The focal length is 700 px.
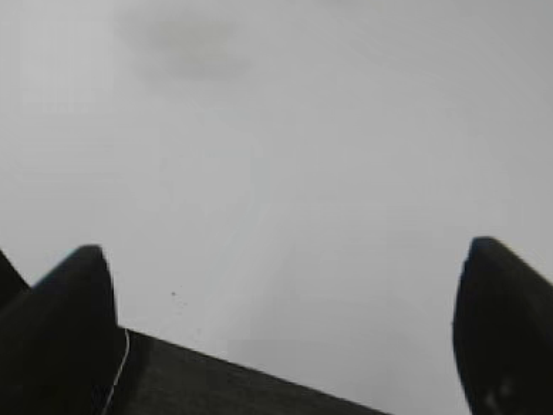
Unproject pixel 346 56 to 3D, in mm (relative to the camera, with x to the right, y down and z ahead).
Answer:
(33, -71, 323)

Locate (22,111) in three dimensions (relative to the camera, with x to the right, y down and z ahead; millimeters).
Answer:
(-113, -43, 314)

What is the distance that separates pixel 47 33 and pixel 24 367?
25.6 centimetres

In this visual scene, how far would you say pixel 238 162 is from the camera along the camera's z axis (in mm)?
321

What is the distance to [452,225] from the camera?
0.329m

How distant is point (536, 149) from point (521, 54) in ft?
0.153

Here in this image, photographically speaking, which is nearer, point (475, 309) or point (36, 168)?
point (475, 309)

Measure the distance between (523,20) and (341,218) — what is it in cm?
13.0

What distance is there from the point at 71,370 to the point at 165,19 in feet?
0.790

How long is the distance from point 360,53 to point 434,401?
0.166 m

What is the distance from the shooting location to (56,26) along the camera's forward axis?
31.4 centimetres

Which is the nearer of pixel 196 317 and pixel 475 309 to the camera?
pixel 475 309

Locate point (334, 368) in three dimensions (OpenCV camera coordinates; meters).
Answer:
(0.027, 0.074, 0.327)

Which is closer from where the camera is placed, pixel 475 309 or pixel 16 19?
pixel 475 309

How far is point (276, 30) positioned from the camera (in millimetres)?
320

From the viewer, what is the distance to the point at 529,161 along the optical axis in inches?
13.04

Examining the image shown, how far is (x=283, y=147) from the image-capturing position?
322 mm

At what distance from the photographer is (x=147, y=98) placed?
318mm

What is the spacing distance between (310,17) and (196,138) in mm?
78

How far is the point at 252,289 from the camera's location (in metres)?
0.323

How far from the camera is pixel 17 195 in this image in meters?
0.316
